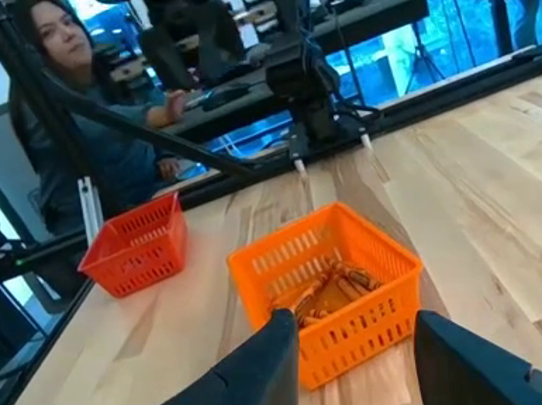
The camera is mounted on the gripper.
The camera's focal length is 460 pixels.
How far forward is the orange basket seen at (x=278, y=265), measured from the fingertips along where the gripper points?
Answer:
28.1 cm
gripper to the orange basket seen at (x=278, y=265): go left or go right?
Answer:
left
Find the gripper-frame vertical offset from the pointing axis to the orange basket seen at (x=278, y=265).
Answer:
9.9 cm down
